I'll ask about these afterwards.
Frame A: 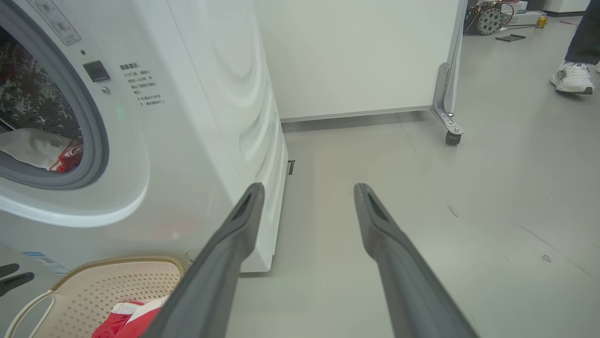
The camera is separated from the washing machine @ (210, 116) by 12 inches.
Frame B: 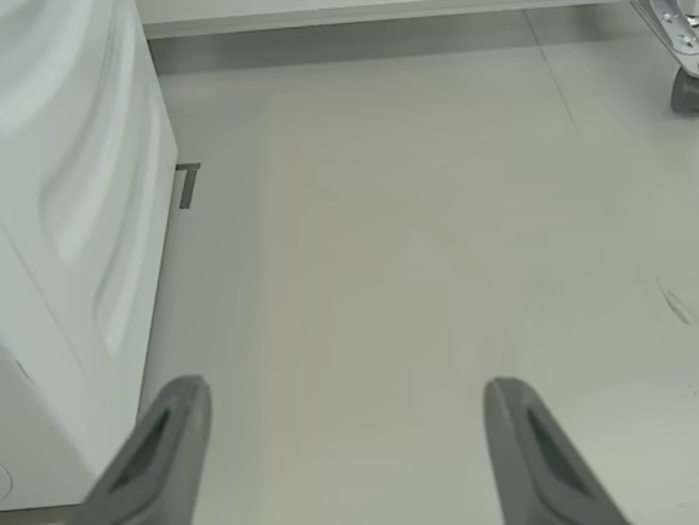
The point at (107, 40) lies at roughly 22 inches from the camera.
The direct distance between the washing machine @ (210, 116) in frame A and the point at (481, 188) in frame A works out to 27 inches.
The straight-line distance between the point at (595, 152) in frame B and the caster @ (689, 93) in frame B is 5 inches.
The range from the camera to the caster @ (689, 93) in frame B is 31 inches.
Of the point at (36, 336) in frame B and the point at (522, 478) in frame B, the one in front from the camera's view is the point at (522, 478) in frame B.
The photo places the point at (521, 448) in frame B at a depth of 4 inches.
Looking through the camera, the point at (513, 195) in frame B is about 28 inches away.
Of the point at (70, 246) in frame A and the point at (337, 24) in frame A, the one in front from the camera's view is the point at (70, 246) in frame A.
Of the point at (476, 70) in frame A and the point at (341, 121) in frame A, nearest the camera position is the point at (341, 121) in frame A.
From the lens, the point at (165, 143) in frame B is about 28 inches away.
